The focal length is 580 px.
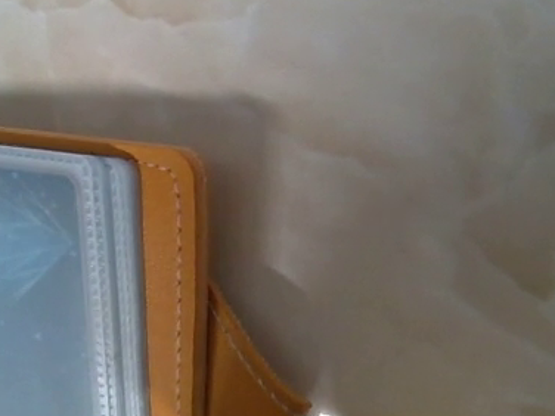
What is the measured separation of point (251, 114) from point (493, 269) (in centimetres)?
4.4

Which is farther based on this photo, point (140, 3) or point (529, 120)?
point (140, 3)

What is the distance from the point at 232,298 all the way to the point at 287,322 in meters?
0.011

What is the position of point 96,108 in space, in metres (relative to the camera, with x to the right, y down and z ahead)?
(-0.035, -0.019, 0.111)

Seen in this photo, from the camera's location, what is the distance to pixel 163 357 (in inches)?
3.83

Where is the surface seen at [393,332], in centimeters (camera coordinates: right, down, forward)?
(1.8, 2.0, 9.2)

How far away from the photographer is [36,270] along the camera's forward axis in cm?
10.5

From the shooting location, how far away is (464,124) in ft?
0.271

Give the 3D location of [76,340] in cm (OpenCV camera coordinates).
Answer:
(-3.7, 2.4, 10.4)

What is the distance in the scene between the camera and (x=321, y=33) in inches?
3.52

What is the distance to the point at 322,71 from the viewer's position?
0.090 meters

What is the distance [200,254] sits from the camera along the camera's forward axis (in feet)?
0.307

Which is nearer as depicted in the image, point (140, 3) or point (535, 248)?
point (535, 248)

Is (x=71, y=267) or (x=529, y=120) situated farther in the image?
(x=71, y=267)

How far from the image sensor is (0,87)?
12.2cm

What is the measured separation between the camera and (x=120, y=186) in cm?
9.3

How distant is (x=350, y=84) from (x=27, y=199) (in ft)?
0.197

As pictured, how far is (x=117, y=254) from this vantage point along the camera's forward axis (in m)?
0.096

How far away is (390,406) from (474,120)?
4.6cm

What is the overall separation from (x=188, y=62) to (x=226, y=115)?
12mm
